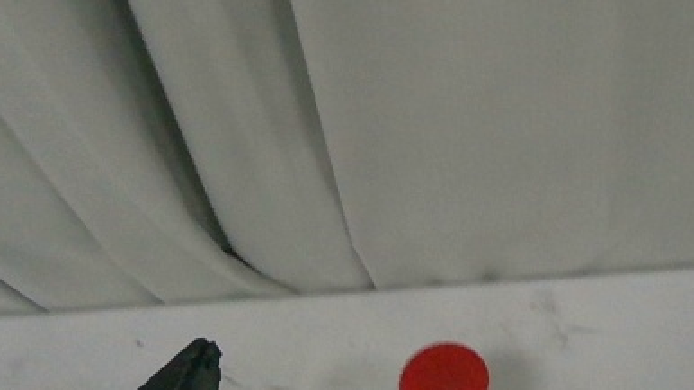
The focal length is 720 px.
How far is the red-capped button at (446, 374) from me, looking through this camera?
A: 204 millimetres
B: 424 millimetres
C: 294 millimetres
C
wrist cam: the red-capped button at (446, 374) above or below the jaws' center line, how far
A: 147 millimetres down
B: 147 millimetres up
A
